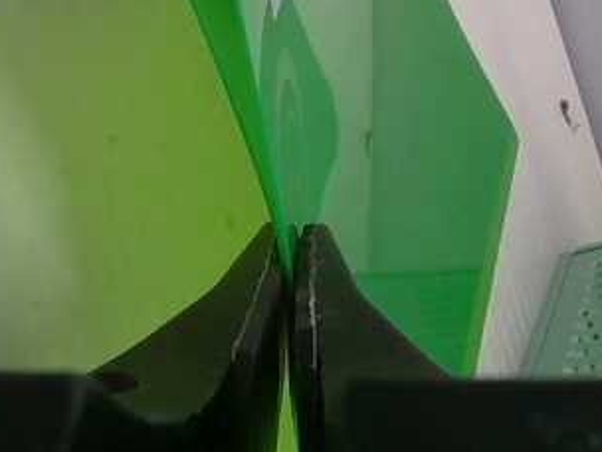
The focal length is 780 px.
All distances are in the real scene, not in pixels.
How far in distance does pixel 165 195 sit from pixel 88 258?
3.1cm

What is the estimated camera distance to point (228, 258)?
0.21m

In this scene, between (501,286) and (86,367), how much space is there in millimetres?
236

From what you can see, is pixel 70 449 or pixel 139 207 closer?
pixel 70 449

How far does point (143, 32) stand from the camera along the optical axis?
0.680 feet

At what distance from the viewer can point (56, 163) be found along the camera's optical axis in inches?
6.83

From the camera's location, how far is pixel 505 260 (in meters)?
0.37

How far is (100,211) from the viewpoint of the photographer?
18.0 cm

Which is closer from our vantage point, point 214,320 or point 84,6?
point 214,320

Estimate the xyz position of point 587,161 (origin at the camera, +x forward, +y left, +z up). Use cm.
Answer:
(54.6, -20.5, 4.6)

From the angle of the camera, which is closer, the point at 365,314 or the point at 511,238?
the point at 365,314

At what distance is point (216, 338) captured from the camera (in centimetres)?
9.0

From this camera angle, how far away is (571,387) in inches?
1.35

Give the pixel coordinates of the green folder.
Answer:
(365, 62)

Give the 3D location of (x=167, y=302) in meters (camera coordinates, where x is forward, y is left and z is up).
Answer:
(0.189, 0.032, -0.018)

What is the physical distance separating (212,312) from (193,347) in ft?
0.04

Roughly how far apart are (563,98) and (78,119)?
17.28 inches

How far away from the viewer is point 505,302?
13.99 inches
